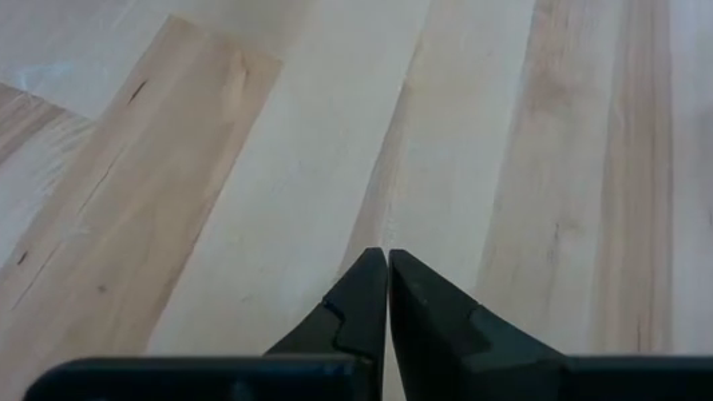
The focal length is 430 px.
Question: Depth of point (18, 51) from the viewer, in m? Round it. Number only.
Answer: 0.13

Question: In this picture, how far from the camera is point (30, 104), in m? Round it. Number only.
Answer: 0.13

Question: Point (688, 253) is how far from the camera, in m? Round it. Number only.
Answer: 0.20

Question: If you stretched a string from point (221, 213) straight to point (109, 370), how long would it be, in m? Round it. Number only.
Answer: 0.11

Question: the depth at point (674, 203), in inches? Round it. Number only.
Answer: 8

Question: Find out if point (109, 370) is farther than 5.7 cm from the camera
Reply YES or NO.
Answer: NO

